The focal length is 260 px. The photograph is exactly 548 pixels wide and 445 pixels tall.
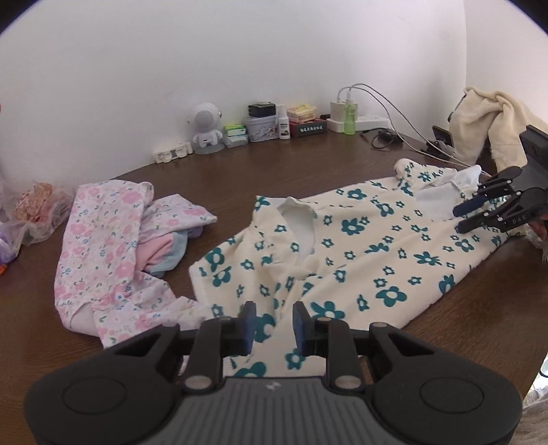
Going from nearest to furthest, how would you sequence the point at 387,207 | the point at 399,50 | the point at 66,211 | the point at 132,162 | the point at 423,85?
the point at 387,207 < the point at 66,211 < the point at 132,162 < the point at 399,50 < the point at 423,85

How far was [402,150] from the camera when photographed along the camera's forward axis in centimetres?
54.2

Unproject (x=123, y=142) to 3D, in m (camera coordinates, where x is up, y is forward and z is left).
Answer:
(0.280, 0.545, 0.398)

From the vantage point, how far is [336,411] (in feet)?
0.160

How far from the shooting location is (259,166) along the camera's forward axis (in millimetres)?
494

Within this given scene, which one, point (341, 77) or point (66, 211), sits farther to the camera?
point (341, 77)

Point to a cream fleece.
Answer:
[489,123]

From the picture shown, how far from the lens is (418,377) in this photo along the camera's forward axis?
5.6 cm

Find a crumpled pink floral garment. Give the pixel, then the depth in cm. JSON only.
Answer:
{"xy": [112, 240], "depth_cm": 26.9}

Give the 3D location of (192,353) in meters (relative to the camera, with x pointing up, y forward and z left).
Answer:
(-0.034, 0.074, 0.026)

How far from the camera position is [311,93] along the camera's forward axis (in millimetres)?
667

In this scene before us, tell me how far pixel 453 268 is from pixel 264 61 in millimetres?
670

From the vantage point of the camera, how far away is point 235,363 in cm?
18.7

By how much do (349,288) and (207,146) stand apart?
1.745ft

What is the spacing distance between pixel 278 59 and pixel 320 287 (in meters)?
0.664

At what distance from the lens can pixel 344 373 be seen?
0.209ft

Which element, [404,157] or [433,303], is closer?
[433,303]

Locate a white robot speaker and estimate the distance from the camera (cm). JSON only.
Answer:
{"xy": [205, 126], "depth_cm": 55.9}

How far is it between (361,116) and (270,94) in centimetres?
29.9

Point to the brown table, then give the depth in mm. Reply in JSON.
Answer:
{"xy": [239, 185], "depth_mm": 438}

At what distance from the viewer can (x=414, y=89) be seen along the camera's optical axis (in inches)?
30.39
